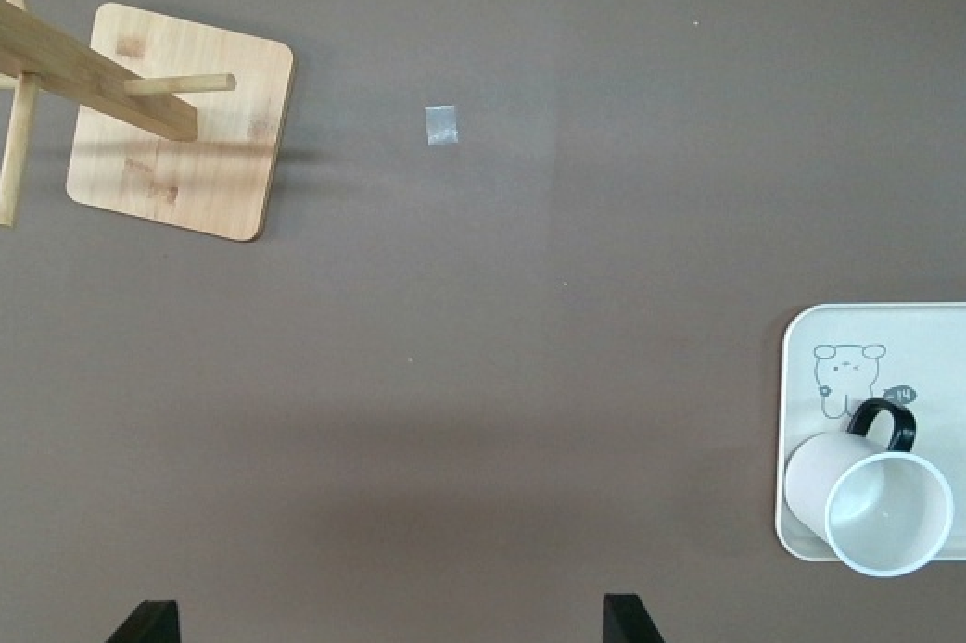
Prompt: Is the cup's width under 0.2 m?
Response: yes

Prompt: Please estimate how far the black loop handle @ [863, 419] lies from the white tray @ [952, 362]. In meters, please. Roughly is fine. Reply in plain English.
Response: approx 0.10 m

Prompt: Estimate the camera's range to the white tray. In meters, please. Roughly is fine. Reply in plain English.
Response: Close to 0.59 m.

